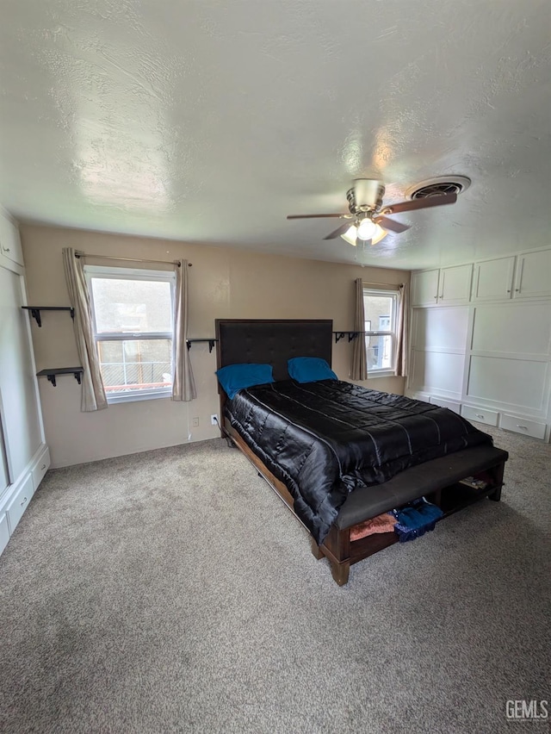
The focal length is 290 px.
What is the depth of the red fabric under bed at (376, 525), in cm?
182.8
